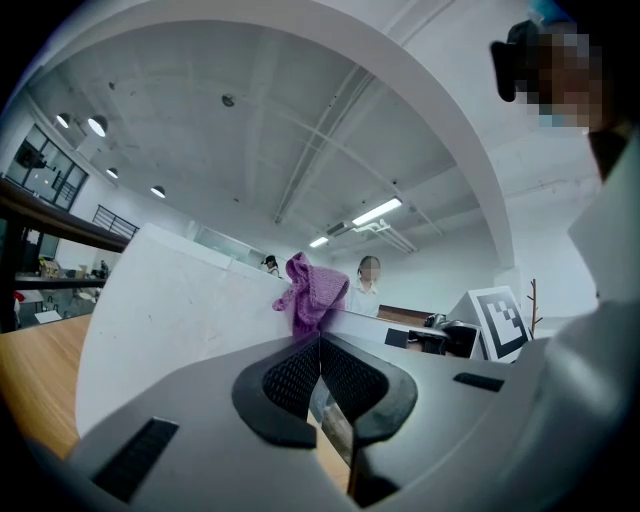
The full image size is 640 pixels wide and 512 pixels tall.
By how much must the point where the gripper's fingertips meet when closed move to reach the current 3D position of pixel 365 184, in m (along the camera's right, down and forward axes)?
(0.947, -1.570, 2.743)

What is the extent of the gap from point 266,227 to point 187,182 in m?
3.69

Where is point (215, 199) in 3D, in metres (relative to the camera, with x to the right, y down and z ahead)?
(-4.016, -2.277, 4.974)

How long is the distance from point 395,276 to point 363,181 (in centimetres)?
243.8

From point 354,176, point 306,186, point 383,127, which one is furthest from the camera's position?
point 306,186

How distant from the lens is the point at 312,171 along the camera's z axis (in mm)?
2842

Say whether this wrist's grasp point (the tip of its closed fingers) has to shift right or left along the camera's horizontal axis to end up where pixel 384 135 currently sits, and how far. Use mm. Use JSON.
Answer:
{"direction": "right", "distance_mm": 987}

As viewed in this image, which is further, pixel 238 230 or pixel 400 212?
pixel 238 230

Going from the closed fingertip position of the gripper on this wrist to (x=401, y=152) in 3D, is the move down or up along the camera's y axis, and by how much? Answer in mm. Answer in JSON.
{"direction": "up", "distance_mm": 1747}

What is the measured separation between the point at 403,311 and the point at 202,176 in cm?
753.7

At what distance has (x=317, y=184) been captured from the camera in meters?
3.38

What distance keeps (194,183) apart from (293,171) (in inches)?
174.22

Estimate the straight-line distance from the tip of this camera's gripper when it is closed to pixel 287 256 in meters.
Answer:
6.10

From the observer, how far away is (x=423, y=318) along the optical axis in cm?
263.2

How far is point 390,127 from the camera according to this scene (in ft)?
5.46

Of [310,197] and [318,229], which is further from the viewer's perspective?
[318,229]

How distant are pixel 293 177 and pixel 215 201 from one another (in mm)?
3877

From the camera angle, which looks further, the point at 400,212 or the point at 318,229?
the point at 318,229

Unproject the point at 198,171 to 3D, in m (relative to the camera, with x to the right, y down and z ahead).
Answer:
(-4.180, -3.009, 3.982)

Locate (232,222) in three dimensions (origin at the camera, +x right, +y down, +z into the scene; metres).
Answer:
(-3.408, -1.403, 5.393)

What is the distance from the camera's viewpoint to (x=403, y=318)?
3053 millimetres

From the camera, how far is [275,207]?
5139 millimetres

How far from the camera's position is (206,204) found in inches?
191.19

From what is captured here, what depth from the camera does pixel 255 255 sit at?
20.072 feet

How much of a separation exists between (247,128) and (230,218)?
3800 millimetres

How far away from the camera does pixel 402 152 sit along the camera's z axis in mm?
1943

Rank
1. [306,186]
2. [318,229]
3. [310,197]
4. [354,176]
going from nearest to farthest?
[354,176], [306,186], [310,197], [318,229]
